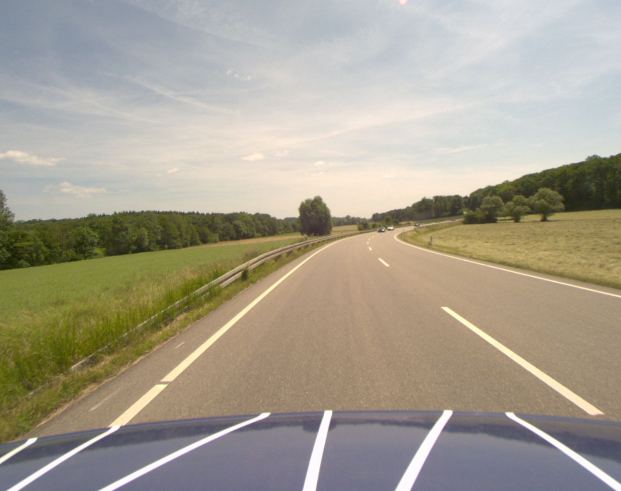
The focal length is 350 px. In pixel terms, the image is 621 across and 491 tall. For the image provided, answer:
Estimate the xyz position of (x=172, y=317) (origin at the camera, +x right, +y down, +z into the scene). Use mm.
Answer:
(-2304, 1210, 6156)

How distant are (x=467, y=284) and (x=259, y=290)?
6036 mm

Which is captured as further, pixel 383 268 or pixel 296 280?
pixel 383 268

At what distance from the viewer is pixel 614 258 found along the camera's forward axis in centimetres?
2105

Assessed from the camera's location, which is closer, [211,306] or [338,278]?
[211,306]

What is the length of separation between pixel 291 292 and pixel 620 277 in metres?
15.1

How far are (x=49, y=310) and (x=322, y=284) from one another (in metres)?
10.1

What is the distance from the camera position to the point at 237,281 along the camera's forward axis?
10322 millimetres

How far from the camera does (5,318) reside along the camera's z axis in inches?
465

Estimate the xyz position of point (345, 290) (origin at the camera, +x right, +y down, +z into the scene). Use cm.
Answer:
(99, 124, 976)

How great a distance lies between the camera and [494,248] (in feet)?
107

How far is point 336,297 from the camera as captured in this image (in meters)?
8.75

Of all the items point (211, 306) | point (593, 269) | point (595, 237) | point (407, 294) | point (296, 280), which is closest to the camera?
point (211, 306)

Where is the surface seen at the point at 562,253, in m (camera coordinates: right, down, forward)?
(17.96, 0.57, 24.21)

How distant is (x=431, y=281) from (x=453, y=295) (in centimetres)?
249

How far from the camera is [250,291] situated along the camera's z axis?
1031 centimetres

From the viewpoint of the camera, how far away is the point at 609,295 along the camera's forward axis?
26.0ft

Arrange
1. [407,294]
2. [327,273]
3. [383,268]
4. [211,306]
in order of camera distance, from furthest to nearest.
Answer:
[383,268], [327,273], [407,294], [211,306]

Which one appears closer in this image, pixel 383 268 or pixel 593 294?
pixel 593 294

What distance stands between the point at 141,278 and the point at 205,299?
53.0 ft

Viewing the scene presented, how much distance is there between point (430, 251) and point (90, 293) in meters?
20.2

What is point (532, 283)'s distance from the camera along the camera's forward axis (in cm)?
1001

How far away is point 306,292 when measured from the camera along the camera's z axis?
378 inches
